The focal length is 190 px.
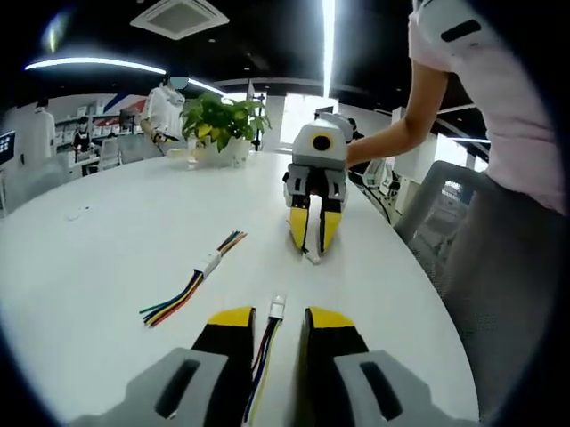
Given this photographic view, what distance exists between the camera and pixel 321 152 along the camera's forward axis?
0.24 meters

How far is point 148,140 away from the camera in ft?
3.39

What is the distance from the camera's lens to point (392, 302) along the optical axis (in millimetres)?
143

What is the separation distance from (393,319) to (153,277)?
212 millimetres

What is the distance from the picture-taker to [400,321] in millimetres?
120

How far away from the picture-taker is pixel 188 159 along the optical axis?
657mm

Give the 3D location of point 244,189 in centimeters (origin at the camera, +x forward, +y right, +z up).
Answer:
(43.1, -9.1, 7.6)

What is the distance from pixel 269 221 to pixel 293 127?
530.9 cm

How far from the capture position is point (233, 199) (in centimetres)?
35.0

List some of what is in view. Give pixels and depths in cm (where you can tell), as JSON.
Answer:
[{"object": "potted plant", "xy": [222, 120], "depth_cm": 60.6}, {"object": "white table", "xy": [98, 268]}, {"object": "small white JST connector", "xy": [277, 306], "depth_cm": 13.1}]

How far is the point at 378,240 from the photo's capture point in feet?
0.87

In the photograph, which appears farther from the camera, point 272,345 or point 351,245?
point 351,245

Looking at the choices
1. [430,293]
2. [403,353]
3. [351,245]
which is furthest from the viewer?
[351,245]

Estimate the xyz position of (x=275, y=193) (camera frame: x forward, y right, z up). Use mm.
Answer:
(420, -18, 63)

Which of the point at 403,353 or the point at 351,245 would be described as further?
the point at 351,245

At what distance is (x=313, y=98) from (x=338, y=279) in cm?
572.3

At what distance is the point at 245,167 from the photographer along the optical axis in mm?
723

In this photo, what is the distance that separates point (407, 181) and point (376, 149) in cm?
332.5
